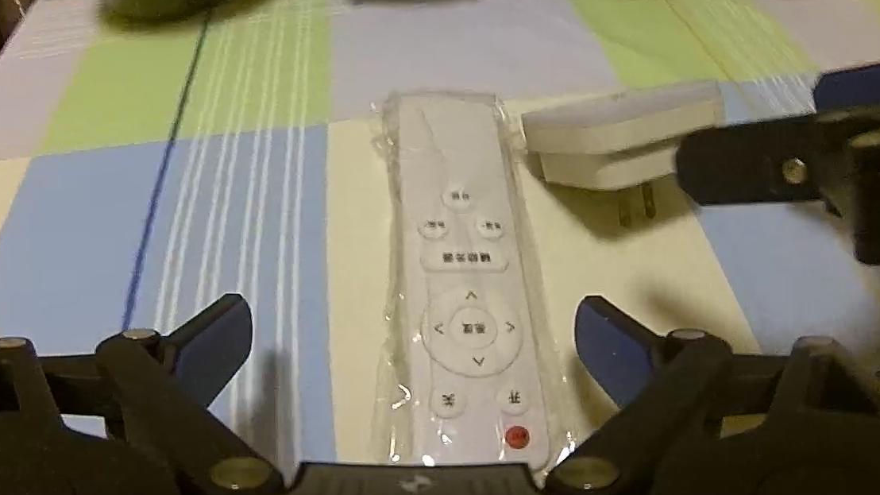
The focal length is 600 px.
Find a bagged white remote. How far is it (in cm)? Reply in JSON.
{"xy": [476, 394], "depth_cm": 15.8}
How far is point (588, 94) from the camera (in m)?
0.276
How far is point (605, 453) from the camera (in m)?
0.065
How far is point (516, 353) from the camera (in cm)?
16.7
